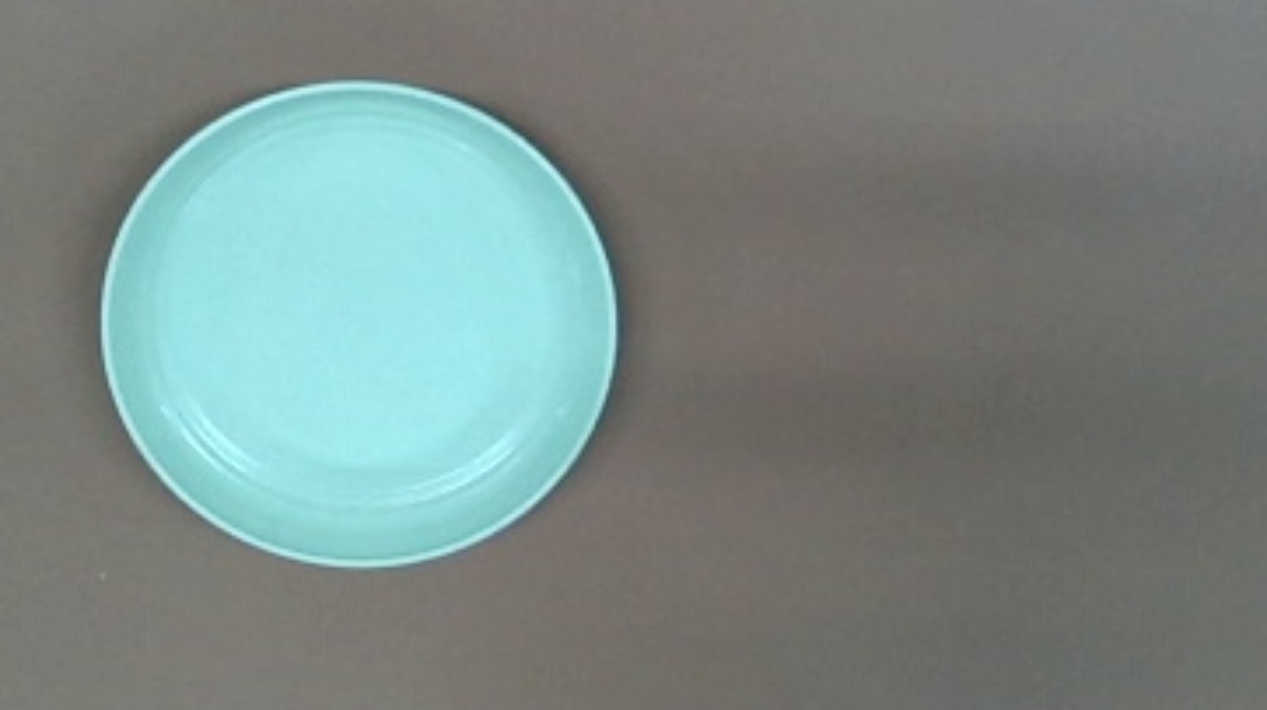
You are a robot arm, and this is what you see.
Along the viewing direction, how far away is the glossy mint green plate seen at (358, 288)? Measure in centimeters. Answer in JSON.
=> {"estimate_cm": 54}
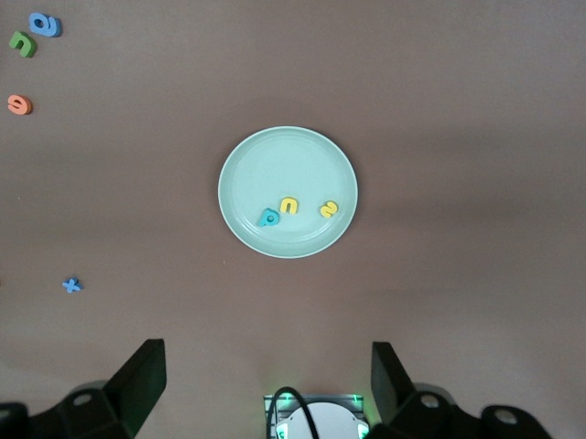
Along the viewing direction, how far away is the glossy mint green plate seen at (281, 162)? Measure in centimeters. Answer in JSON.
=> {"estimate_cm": 50}
